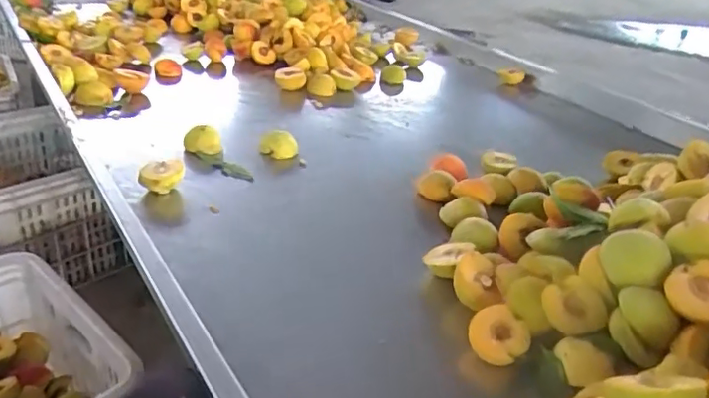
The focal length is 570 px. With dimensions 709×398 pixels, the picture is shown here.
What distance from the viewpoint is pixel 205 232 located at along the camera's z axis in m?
0.732

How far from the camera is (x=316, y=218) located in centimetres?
75.0

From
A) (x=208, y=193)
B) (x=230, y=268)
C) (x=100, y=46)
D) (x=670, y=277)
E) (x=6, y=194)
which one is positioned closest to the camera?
(x=670, y=277)

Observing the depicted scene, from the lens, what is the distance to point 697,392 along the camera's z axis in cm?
42.4

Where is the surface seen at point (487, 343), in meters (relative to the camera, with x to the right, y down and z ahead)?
(0.131, 0.143, 0.566)

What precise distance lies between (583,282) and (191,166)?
593mm

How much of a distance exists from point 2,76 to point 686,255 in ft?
5.220

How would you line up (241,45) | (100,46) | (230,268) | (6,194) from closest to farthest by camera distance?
(230,268), (6,194), (100,46), (241,45)

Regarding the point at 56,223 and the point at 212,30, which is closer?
the point at 56,223

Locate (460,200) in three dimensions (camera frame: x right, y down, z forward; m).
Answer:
(0.150, 0.003, 0.813)

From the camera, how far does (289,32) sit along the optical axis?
1.373m

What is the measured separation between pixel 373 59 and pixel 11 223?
902mm

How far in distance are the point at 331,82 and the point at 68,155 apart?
633 millimetres

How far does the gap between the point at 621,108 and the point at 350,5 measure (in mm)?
989

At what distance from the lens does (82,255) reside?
1.096 metres

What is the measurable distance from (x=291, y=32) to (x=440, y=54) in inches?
21.34

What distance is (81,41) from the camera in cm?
128.0

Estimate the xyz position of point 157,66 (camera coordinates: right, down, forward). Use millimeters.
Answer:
(-432, -291, 1242)

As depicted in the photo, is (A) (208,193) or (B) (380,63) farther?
(B) (380,63)

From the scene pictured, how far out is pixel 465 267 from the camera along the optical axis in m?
0.645

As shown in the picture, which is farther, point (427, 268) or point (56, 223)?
point (56, 223)

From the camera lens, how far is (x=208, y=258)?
0.689m

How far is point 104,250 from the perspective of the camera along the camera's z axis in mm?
1084
